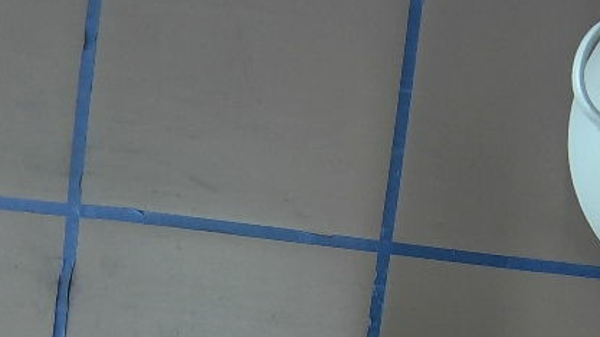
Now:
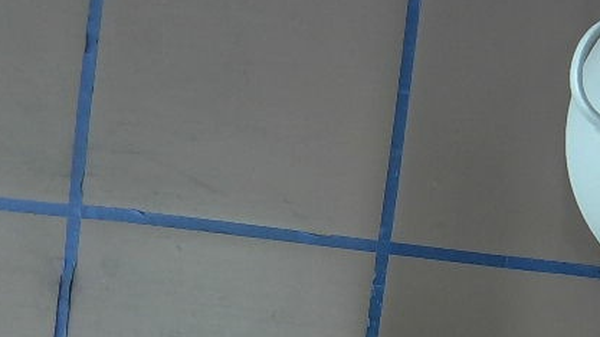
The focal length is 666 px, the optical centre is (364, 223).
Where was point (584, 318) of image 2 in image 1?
[587, 319]
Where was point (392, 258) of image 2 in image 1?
[393, 258]
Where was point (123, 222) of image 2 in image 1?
[122, 221]
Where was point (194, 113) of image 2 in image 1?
[194, 111]
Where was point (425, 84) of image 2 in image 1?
[426, 82]
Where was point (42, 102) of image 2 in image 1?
[40, 100]
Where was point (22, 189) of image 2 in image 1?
[20, 188]
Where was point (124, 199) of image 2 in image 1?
[123, 198]
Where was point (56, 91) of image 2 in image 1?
[55, 89]
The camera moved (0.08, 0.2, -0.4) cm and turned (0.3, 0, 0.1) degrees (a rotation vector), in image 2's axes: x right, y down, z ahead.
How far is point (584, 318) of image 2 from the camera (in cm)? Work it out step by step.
In image 1: (587, 319)
Lens distortion: small
Without the rotation = (587, 319) rotated by (-0.3, 0, -0.1) degrees = (587, 322)
Parallax in y = 322 − 318 = 4 px, too small to triangulate
Depth by eye ≈ 52.8 cm
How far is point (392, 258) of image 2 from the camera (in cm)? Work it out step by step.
In image 1: (393, 258)
Lens distortion: small
Without the rotation = (393, 258) rotated by (-0.3, 0, -0.1) degrees = (393, 261)
Parallax in y = 261 − 258 = 3 px, too small to triangulate
Depth by eye ≈ 52.1 cm
